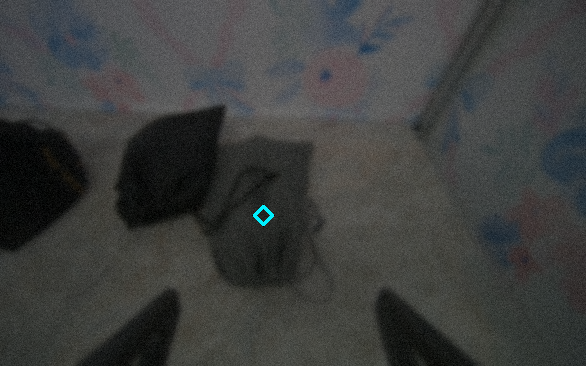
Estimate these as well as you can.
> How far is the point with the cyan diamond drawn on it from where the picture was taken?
28.3 centimeters
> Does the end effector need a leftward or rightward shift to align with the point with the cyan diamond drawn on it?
Left
